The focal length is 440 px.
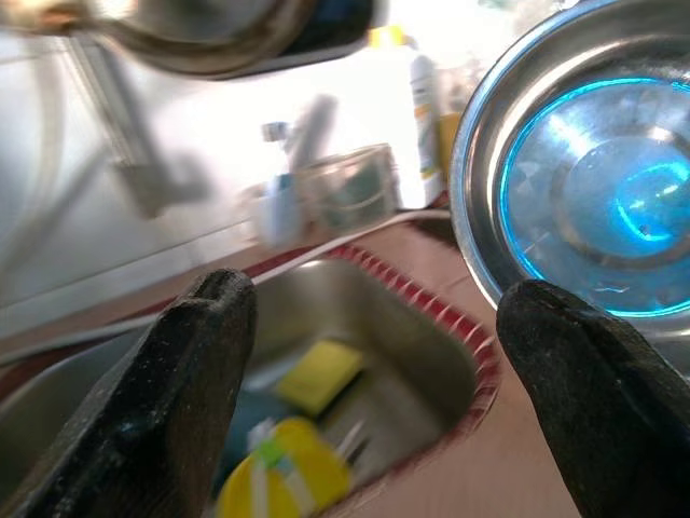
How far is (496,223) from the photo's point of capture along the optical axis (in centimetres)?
16.8

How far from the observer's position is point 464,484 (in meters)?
0.23

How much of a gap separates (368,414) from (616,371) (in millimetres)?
461

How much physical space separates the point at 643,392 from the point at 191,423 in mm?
65

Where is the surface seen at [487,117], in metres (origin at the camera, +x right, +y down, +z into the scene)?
(0.053, -0.053, 0.164)

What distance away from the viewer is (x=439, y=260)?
1.489 feet

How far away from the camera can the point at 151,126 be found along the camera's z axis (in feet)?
1.63

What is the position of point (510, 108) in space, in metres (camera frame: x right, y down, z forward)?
(0.062, -0.057, 0.165)

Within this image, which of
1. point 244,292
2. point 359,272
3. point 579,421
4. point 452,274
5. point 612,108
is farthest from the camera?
point 359,272

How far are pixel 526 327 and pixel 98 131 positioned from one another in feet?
1.69

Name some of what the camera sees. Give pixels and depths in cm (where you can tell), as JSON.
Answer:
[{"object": "bowl", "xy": [589, 205]}, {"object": "yellow sponge", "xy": [320, 373], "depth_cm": 53.3}]

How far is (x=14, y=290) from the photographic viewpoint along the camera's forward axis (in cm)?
48.7

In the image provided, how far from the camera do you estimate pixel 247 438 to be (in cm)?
41.5

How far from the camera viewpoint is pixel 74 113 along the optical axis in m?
0.46

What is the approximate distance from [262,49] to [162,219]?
0.770ft

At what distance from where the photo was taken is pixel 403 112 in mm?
532

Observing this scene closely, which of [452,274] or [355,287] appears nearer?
[452,274]

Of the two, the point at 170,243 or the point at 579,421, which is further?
the point at 170,243
